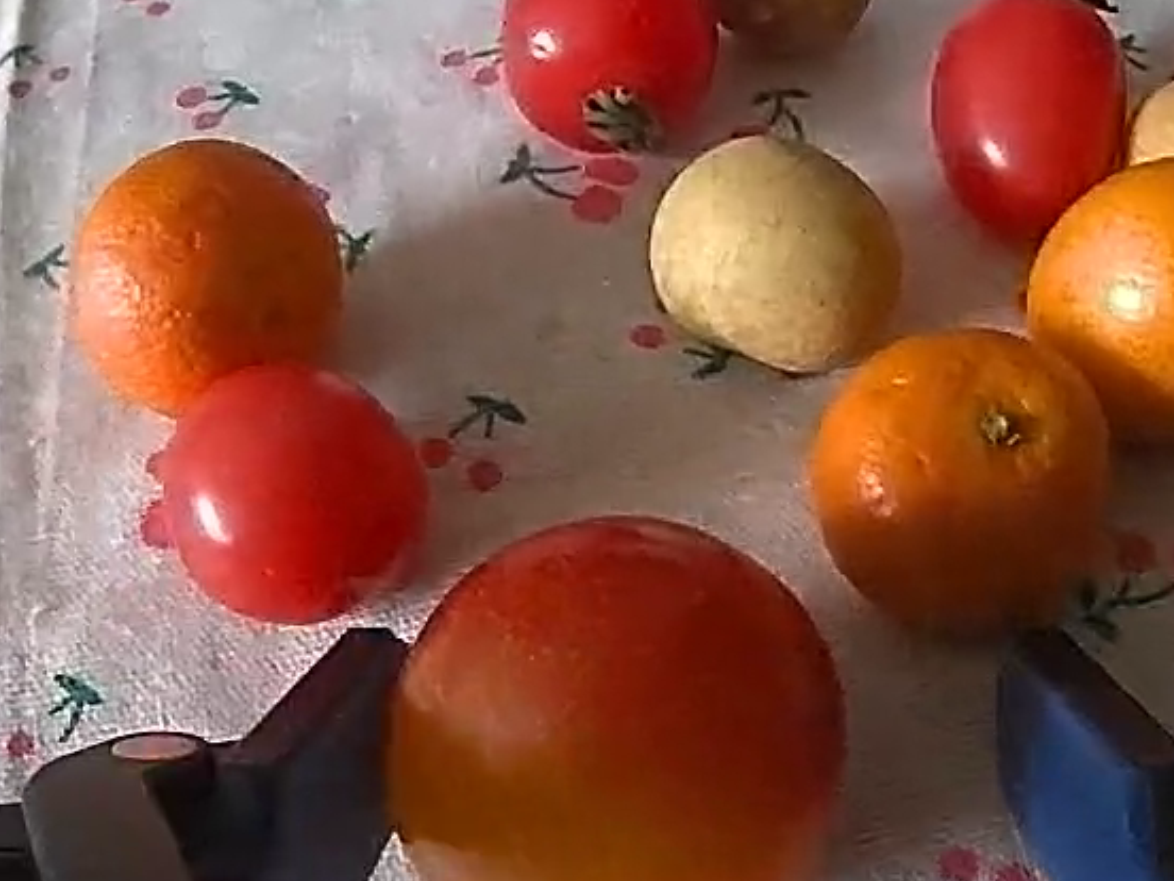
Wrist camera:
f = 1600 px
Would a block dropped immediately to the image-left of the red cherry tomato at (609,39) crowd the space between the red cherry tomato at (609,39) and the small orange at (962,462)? no
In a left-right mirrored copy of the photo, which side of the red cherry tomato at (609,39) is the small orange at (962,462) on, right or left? left
